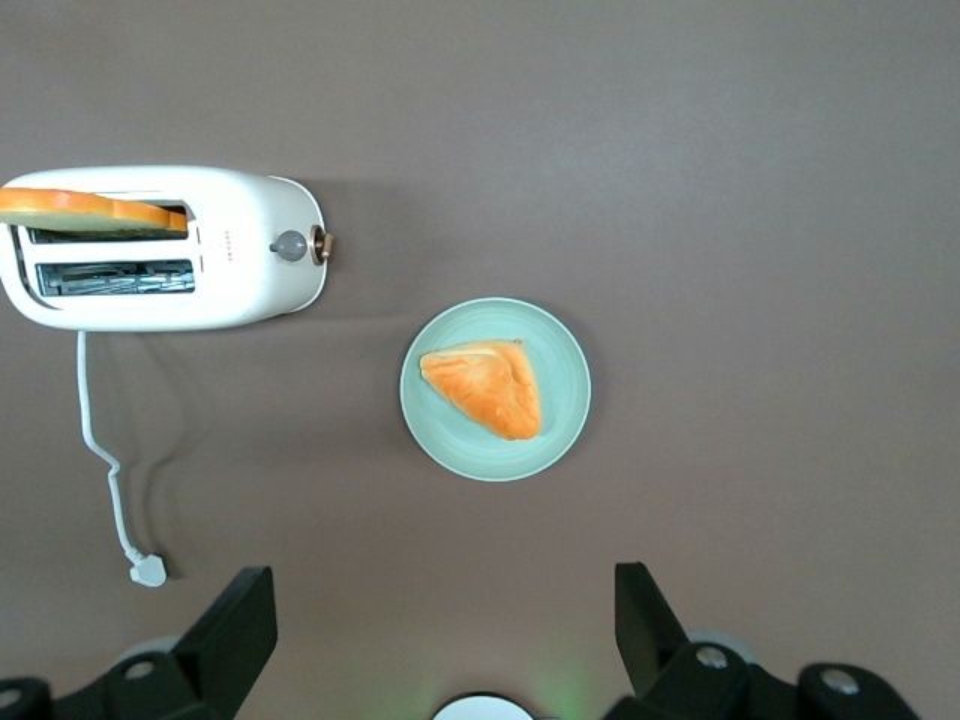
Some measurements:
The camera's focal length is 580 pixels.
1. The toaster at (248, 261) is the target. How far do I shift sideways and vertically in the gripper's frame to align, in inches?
Left by 7.0 inches; up by 3.6 inches.
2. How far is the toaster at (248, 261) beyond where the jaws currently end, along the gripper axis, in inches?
Approx. 12.0 inches.
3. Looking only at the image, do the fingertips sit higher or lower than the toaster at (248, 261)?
Lower.
